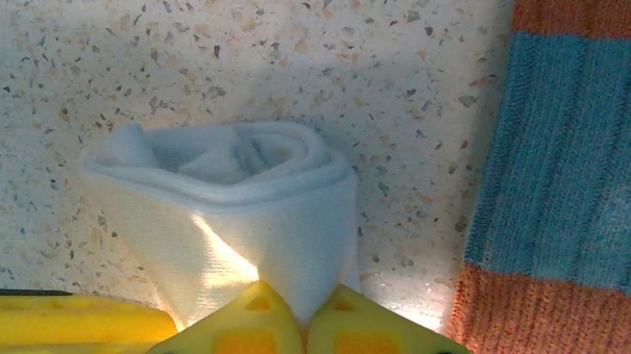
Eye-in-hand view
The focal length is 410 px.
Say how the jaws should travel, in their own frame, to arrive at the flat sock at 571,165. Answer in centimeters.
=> 6 cm to the right, 3 cm up, 2 cm forward
